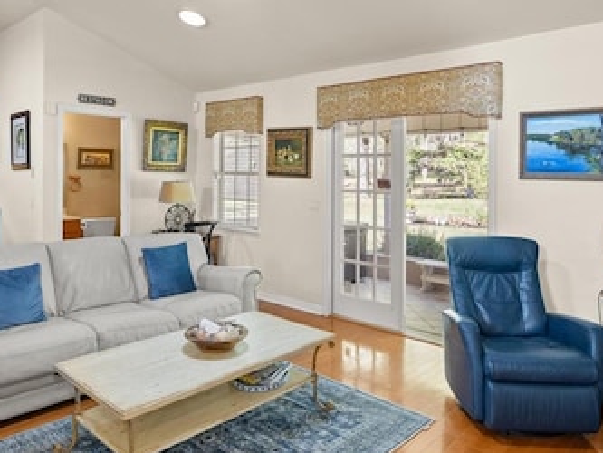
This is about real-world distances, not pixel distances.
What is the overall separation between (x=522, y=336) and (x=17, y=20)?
559 centimetres

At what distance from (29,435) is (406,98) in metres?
3.56

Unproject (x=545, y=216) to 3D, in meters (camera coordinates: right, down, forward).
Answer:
(1.73, -0.09, 3.66)

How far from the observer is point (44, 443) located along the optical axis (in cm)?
266

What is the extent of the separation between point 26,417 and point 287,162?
3.22 metres

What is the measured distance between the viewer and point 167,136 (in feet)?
19.0

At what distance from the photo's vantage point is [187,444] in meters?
2.71

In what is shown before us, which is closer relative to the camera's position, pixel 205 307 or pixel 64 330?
pixel 64 330

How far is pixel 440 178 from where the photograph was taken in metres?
6.92

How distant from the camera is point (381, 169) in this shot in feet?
15.1

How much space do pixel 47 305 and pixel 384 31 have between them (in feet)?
10.5

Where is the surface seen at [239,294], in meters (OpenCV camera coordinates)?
(-0.50, 0.51, 4.00)

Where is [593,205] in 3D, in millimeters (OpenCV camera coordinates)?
(1942, -163, 3451)

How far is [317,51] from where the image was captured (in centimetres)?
440

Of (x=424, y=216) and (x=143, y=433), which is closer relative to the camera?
(x=143, y=433)

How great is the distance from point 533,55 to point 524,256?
57.2 inches

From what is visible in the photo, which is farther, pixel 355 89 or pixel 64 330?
pixel 355 89

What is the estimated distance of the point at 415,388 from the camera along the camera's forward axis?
3509 millimetres

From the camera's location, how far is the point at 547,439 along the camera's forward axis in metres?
2.94

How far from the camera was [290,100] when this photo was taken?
512 cm

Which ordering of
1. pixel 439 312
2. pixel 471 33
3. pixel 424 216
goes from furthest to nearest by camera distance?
pixel 424 216 → pixel 439 312 → pixel 471 33

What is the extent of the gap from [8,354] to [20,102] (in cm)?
343

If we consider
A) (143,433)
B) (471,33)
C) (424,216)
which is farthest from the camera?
(424,216)
